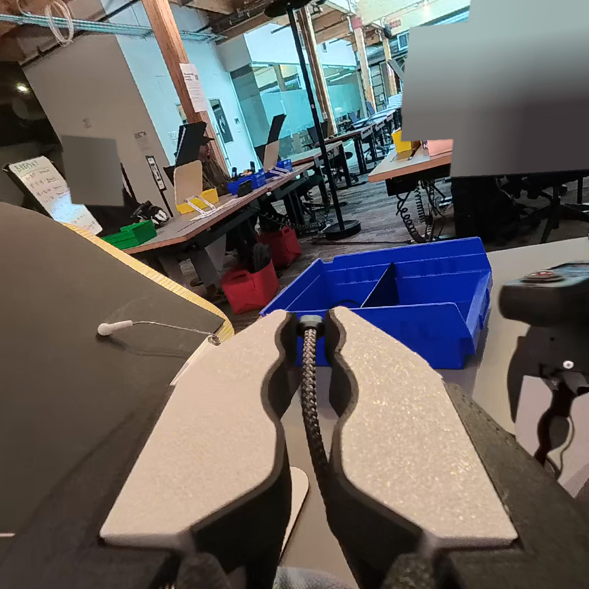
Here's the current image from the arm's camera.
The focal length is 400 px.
Judging by eye, point <307, 551> is 0.330 m from the camera.
In camera coordinates, point <156, 554> has a depth of 0.057 m.
The distance separating point <452, 523> and point <307, 551> is roughly 0.333 m.
Point <186, 405> is at a depth of 0.086 m.
Relative to point <452, 523>, point <357, 345> is further back by 0.046 m.
The distance between the camera and point <366, 391> comes out to 0.089 m.
The z-distance from the camera to point <8, 381> is 0.270 m.
